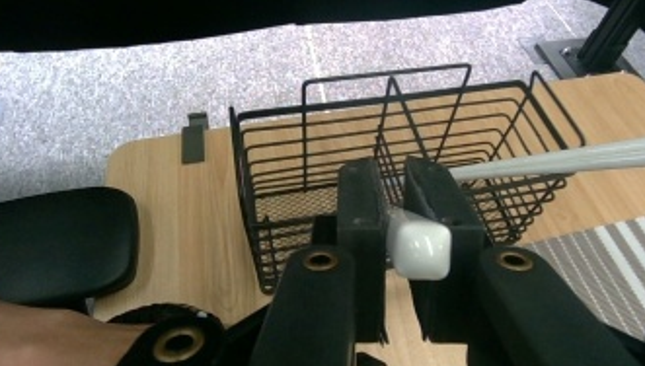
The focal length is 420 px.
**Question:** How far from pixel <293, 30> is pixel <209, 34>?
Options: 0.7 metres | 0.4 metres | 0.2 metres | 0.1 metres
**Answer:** 0.4 metres

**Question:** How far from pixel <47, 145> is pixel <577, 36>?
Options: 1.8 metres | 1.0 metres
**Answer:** 1.8 metres

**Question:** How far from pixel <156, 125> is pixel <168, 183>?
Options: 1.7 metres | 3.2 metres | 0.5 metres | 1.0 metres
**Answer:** 1.0 metres

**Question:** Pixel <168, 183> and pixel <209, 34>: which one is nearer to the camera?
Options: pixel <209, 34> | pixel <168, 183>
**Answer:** pixel <168, 183>

